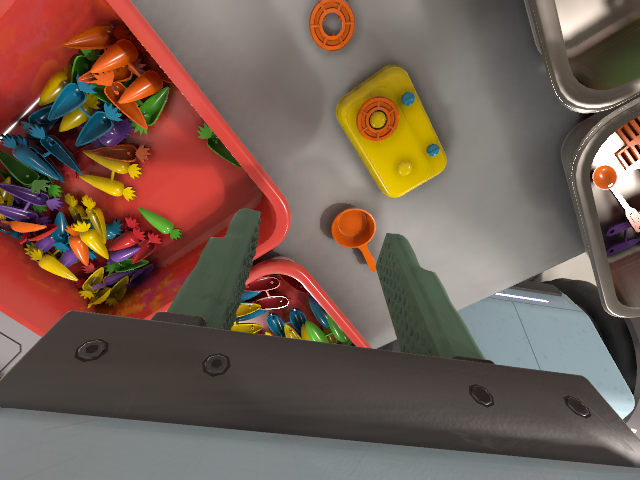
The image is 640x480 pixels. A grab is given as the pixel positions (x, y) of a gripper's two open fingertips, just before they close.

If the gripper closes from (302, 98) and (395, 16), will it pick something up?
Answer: No

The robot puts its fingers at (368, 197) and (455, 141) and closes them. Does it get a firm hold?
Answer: Yes

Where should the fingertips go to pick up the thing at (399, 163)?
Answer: [[350, 164], [437, 106]]

